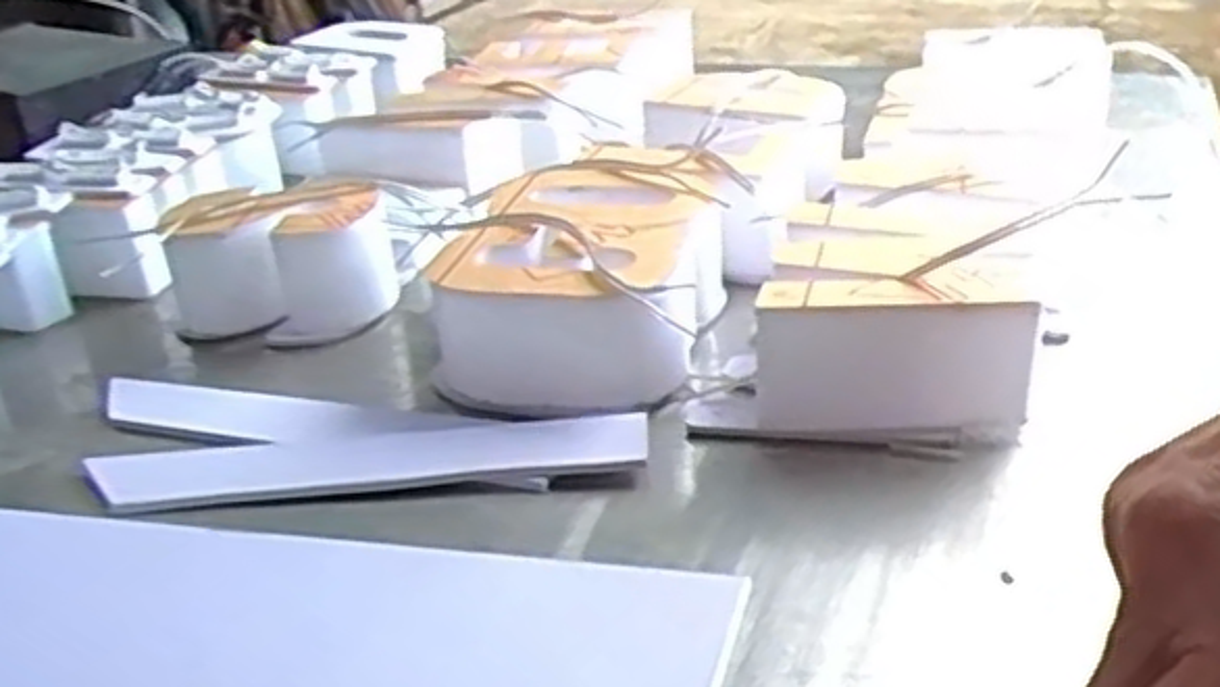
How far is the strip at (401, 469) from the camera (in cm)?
39.9
